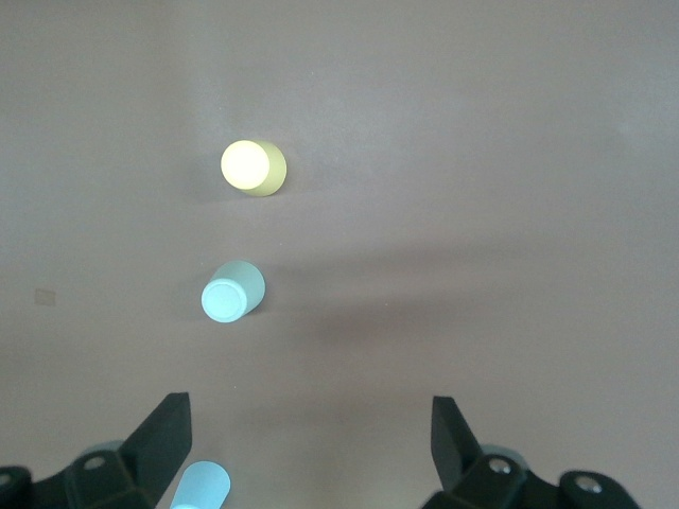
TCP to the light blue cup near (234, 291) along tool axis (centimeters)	34
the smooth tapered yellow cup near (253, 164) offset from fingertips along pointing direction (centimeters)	33
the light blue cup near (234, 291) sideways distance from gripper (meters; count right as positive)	-0.12
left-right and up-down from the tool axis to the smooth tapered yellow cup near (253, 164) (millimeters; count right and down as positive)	-90, -129
